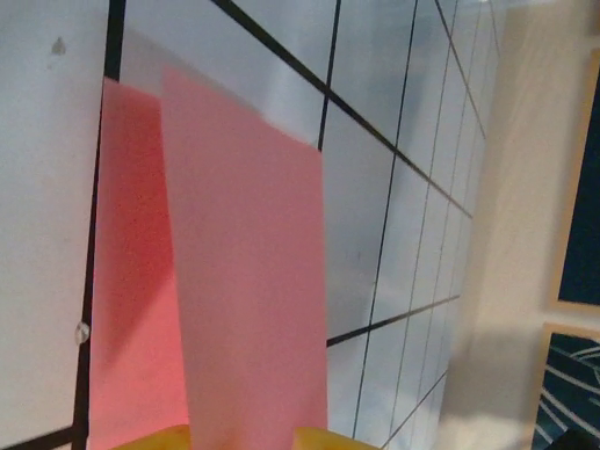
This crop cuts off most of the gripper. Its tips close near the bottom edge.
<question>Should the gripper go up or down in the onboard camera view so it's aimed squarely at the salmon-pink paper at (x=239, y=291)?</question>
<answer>Looks like up.</answer>
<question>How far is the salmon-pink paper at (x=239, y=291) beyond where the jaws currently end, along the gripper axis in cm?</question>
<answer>About 3.1 centimeters.</answer>
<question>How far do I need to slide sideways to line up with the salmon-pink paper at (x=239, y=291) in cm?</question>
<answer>Roughly 0.1 centimeters to the left.</answer>
